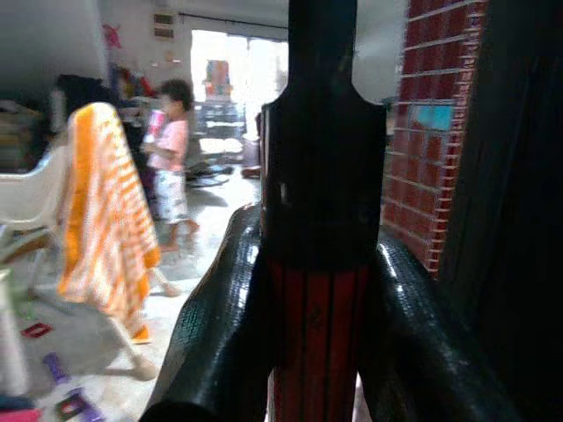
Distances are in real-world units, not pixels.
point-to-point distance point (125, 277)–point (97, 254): 0.13 m
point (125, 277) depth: 1.15 m
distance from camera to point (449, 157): 0.58 m
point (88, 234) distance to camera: 1.04 m
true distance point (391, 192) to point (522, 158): 0.23 m
